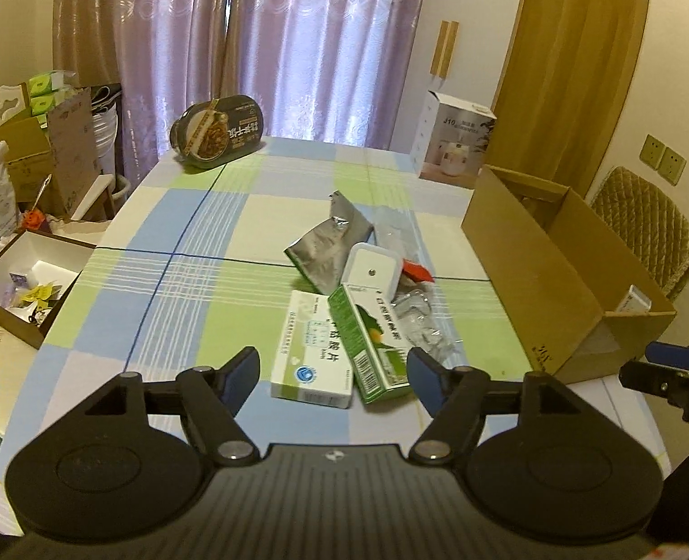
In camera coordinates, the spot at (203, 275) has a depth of 0.388 m.
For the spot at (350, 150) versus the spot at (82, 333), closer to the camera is the spot at (82, 333).
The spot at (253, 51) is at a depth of 1.192 m.
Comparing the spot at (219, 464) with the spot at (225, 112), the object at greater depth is the spot at (225, 112).
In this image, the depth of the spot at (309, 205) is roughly 0.542 m.
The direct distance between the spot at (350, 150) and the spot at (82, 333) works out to 0.665 m.
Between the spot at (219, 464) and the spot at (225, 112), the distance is 0.648 m.
